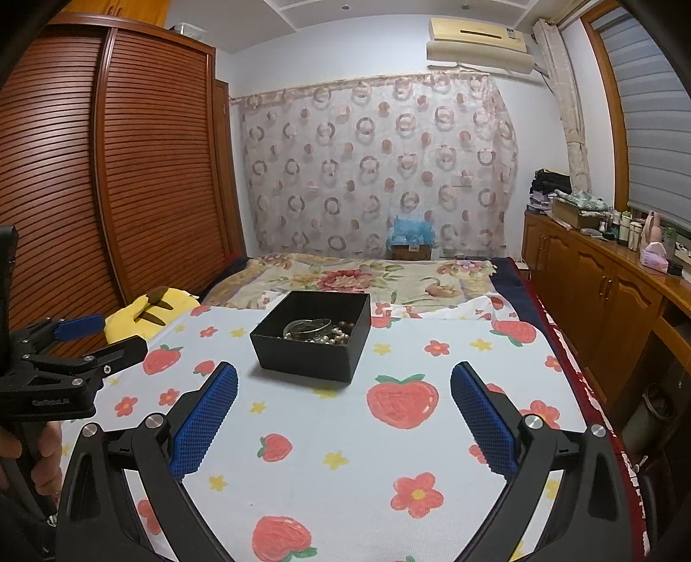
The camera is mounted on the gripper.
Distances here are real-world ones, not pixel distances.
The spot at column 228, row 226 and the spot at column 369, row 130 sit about 4 feet from each other.
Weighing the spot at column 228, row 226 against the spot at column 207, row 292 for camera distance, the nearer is the spot at column 207, row 292.
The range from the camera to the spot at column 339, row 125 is 6 feet.
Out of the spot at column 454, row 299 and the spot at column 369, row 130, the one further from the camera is the spot at column 369, row 130.
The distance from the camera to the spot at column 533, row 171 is 5 feet.
